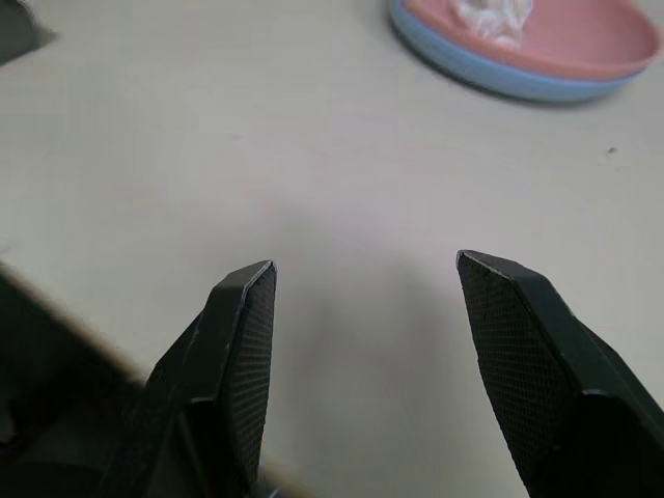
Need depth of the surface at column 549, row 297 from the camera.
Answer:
~70 mm
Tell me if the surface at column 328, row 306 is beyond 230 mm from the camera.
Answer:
Nope
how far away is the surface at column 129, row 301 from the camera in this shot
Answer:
~151 mm
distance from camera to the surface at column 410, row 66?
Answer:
~288 mm
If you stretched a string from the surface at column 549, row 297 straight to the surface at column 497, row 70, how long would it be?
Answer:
~232 mm
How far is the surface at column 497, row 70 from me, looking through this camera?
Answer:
~255 mm
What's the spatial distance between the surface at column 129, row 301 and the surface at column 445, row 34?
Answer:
~241 mm
